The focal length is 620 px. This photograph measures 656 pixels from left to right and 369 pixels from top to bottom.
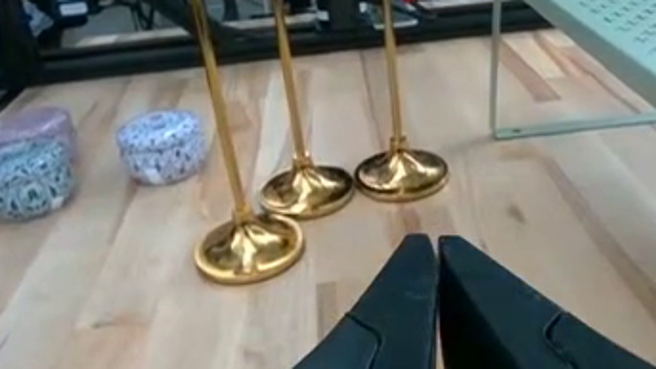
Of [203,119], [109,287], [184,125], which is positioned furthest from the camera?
[203,119]

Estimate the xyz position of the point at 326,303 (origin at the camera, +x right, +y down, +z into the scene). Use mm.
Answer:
(0, 64, 341)

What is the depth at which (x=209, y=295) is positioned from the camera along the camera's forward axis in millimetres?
359

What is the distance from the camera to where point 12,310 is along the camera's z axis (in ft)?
1.22

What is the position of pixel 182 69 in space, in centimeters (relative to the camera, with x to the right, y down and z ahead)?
(-16.1, -13.0, 71.4)

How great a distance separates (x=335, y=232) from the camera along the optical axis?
39.9 centimetres

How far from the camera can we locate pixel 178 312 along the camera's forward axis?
0.35 meters

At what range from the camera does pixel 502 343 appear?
0.07 metres

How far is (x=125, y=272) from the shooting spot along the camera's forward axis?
38.8cm

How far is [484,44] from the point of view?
68.6 cm

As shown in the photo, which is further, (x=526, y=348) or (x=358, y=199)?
(x=358, y=199)

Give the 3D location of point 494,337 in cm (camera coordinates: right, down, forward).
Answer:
(1.9, 1.8, 7.1)

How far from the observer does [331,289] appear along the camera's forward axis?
1.148 ft

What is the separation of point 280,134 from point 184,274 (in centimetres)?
18.7

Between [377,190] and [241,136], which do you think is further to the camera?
[241,136]

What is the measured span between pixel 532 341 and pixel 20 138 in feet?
1.62

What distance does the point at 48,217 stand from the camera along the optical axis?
18.15 inches

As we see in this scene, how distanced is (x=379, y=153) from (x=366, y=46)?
28.0 centimetres

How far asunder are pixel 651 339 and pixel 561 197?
130 millimetres

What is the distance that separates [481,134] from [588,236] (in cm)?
15.3

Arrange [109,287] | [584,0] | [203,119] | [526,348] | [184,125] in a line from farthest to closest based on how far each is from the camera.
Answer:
[203,119], [184,125], [109,287], [584,0], [526,348]

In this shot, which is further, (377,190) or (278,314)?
(377,190)

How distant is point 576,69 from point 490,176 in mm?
224
